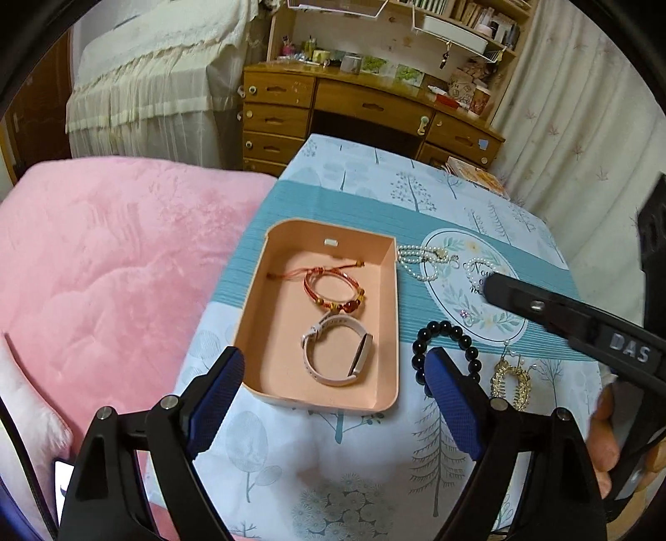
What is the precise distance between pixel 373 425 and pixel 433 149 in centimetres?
110.3

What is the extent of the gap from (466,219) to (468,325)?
0.750 ft

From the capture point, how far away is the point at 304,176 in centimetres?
39.0

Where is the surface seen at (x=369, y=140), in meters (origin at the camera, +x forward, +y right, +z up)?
(0.997, 0.167, 0.626)

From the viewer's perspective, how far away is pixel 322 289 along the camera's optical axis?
0.878 feet

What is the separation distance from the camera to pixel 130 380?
0.892 ft

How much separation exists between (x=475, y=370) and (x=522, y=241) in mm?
355

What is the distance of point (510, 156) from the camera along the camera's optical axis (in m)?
0.816

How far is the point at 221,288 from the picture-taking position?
0.821 ft

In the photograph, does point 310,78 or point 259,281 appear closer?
point 259,281

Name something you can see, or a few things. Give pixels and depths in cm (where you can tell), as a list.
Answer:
- peach tray (254, 333): 22.3 cm
- pink watch (337, 354): 23.0 cm
- tablecloth (291, 449): 17.5 cm
- red cord bracelet (333, 286)

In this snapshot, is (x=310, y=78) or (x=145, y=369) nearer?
(x=145, y=369)

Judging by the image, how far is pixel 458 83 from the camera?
0.941 m

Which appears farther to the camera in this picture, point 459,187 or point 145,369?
point 459,187

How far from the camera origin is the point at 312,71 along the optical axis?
79.7 centimetres

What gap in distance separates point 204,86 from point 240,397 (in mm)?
1197

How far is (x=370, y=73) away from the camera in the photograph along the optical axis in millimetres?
1070

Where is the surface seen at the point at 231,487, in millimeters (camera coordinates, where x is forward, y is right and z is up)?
(145, -81, -165)
